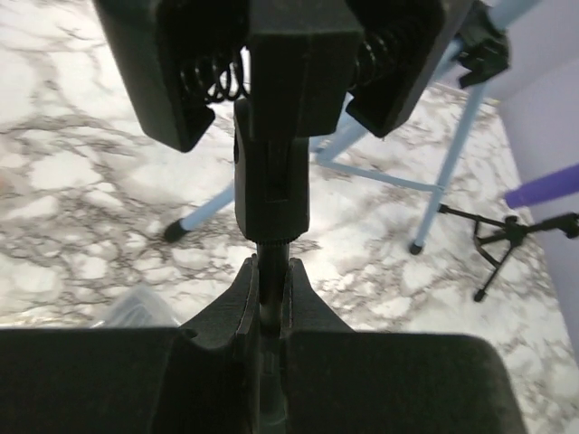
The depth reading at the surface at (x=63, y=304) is 30.7 cm.
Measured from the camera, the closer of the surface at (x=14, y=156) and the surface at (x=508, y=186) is the surface at (x=14, y=156).
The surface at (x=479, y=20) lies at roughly 25.4 cm from the camera.
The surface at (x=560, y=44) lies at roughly 67.2 cm from the camera.
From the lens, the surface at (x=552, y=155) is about 75.4 cm away.
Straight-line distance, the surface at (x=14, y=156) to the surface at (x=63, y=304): 14.3 cm.
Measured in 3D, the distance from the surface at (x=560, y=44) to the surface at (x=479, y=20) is 59.5 cm.
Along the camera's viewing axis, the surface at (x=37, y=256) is 30.8 cm out.
